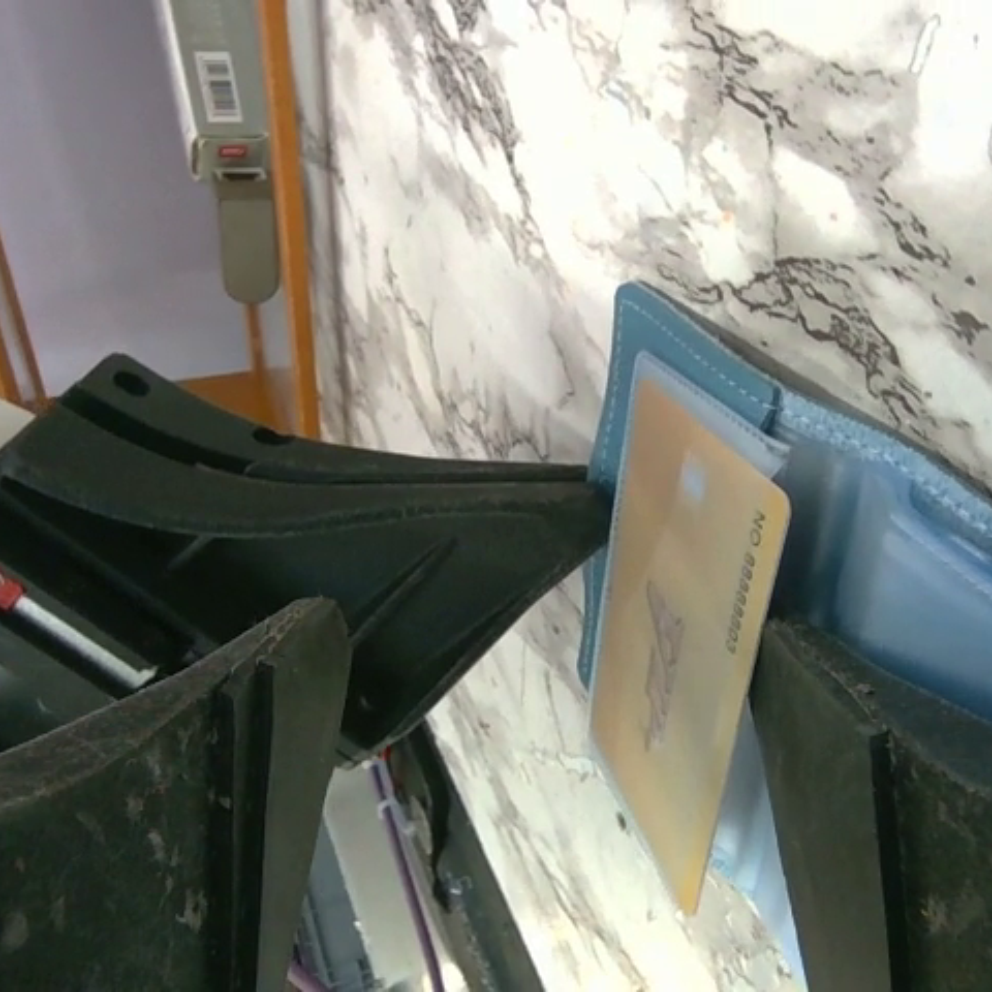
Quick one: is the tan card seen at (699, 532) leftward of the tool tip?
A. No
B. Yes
A.
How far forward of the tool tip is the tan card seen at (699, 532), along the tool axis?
1.1 cm
